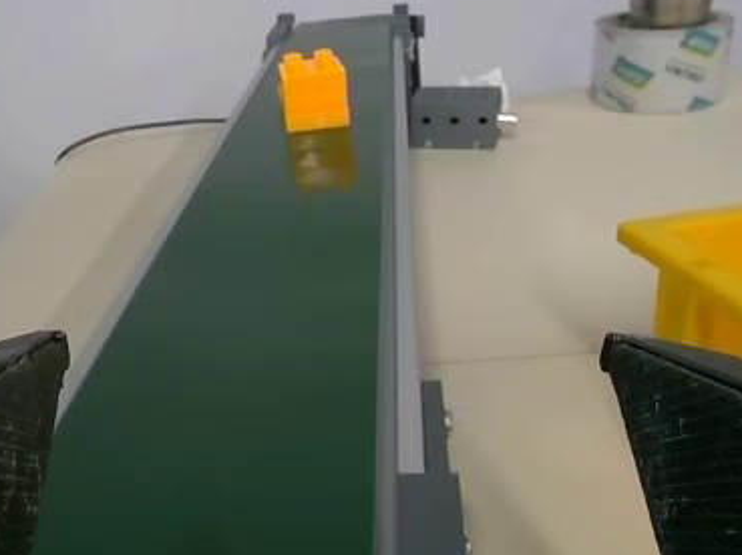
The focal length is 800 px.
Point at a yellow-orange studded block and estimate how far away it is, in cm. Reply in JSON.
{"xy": [314, 83], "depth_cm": 40.2}
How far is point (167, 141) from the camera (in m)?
0.650
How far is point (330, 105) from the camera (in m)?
0.404
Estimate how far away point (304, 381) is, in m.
0.204
